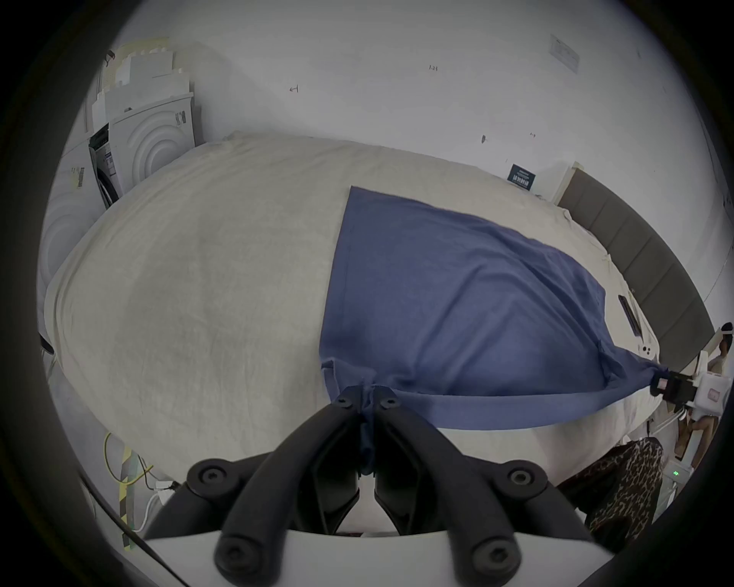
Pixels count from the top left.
- Depth estimate for point (437, 148), please. Roughly is fine.
- Approximately 90 centimeters.
- What's the straight distance from point (248, 337) over to point (325, 122)? Roughly is fine.
- Approximately 112 centimeters.
- Estimate the distance between the camera and point (257, 120). Roughly is fine.
- Approximately 82 centimeters.
- How far is point (274, 361) from me, looking through this camera? Roughly is fine.
- Approximately 19 centimeters.
- Please report the distance between the lens and point (530, 155). Roughly is fine.
- Approximately 81 centimeters.
- What's the camera-distance offset of point (248, 337) beyond point (237, 394)? Roughly is fine.
- Approximately 4 centimeters.
- How far does point (325, 122) lie from the point of view of this shot? Roughly is fine.
- Approximately 85 centimeters.
